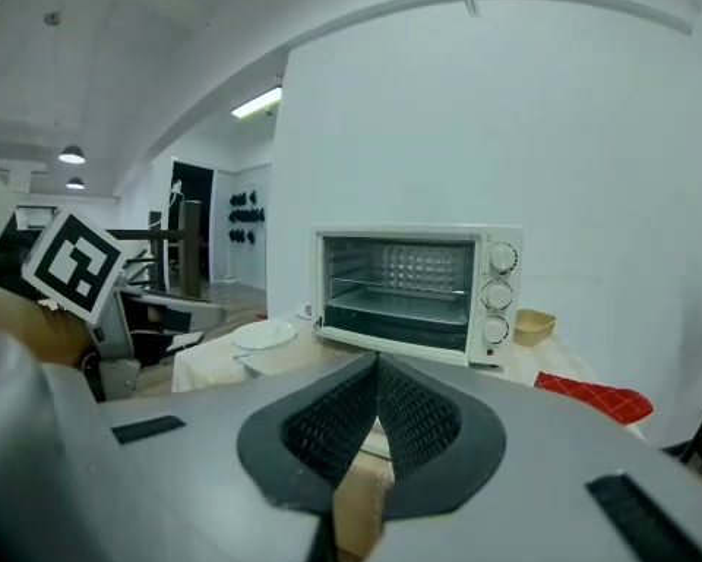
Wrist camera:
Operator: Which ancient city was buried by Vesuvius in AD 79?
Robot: Pompeii
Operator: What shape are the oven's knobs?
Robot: The knobs are round.
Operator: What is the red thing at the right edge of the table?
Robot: It is a red quilted item that looks like an oven mitt or pot holder.
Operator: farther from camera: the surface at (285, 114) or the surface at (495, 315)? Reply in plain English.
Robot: The surface at (285, 114) is more distant.
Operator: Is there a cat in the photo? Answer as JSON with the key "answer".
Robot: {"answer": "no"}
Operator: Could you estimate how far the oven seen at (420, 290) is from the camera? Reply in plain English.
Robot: The depth is 621mm.
